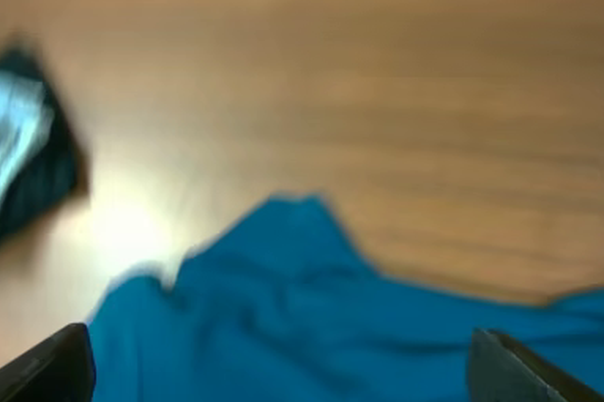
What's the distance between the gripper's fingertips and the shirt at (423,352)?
I'd put it at 412mm.
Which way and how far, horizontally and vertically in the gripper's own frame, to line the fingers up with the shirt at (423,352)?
Move 119mm right and 278mm down.
